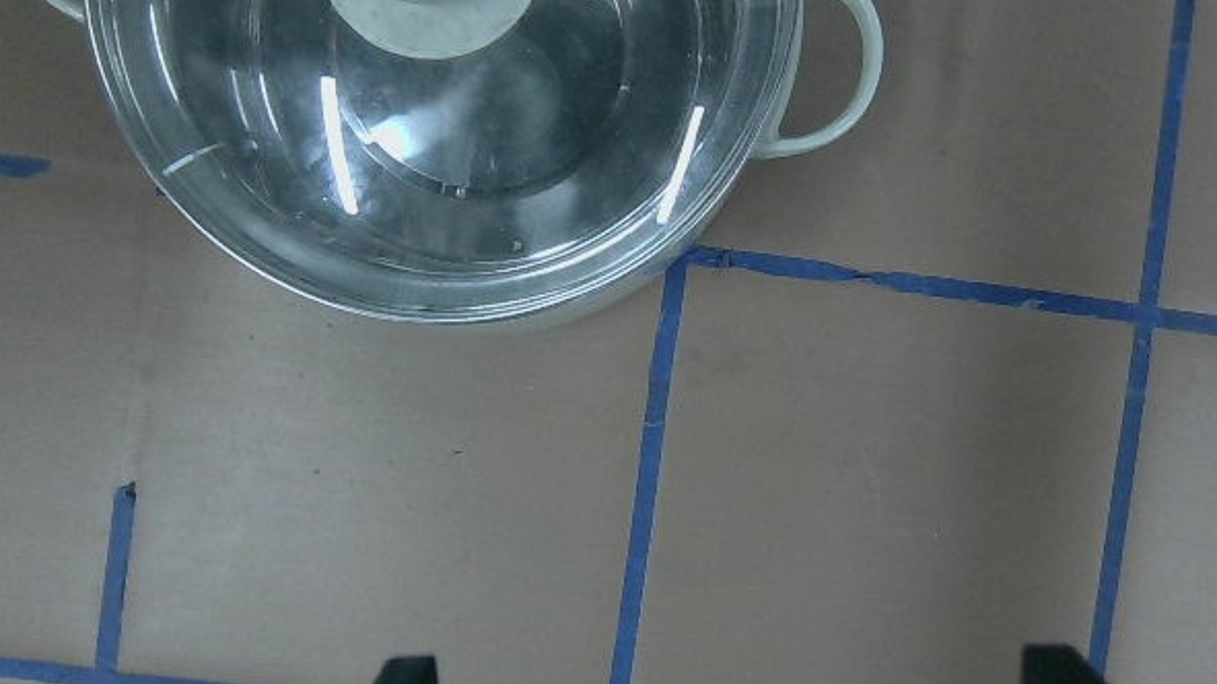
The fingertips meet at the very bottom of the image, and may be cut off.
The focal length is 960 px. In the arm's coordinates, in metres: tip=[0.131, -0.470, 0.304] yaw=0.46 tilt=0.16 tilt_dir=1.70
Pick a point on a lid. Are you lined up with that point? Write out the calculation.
Lid: pixel (449, 77)
Spot straight below the gripper: (647, 472)
Gap right in the picture ≈ -0.083 m
Gap up in the picture ≈ 0.176 m
Picture right, in the arm's axes = (cos(yaw), sin(yaw)) = (cos(0.46), sin(0.46)) = (0.896, 0.444)
Picture up, in the arm's axes = (-sin(yaw), cos(yaw)) = (-0.444, 0.896)
Move = gap right * picture right + gap up * picture up = -0.083 * (0.896, 0.444) + 0.176 * (-0.444, 0.896) = (-0.153, 0.121) m
New position = tip + move = (0.131, -0.470) + (-0.153, 0.121) = (-0.022, -0.349) m
Length of the move = sqrt((-0.153)^2 + 0.121^2) = 0.195 m
Lined up (within 0.02 m)? 0.195 >= 0.02, so no
